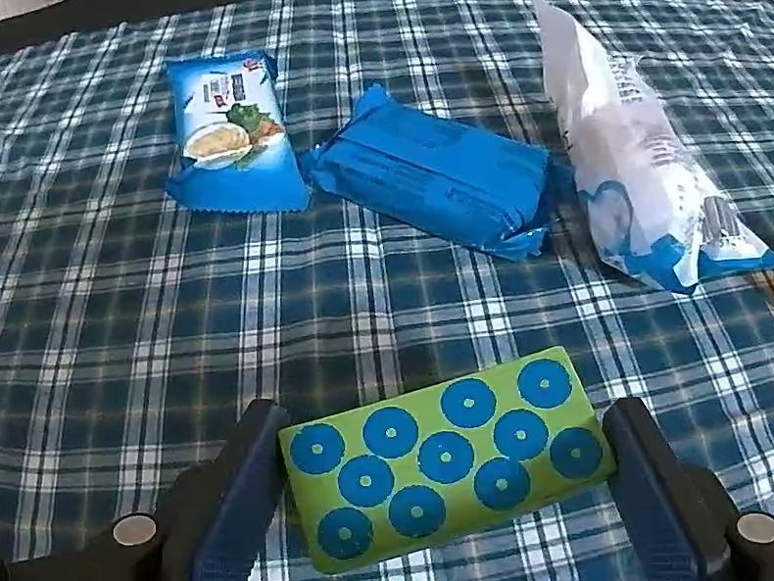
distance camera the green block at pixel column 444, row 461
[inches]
~4.2 in
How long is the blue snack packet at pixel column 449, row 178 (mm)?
~87 mm
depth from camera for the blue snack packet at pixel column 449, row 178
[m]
~0.214 m
